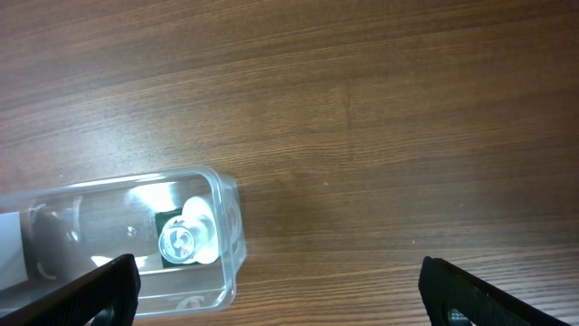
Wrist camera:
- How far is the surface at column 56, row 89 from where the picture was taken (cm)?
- 38.5 cm
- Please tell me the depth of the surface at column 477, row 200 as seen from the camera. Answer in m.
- 0.328 m
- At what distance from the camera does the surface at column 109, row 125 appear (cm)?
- 37.7 cm
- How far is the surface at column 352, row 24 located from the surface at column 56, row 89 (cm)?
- 39.0 cm
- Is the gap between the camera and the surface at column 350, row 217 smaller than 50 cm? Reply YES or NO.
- YES
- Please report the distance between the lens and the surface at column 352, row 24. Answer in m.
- 0.344 m
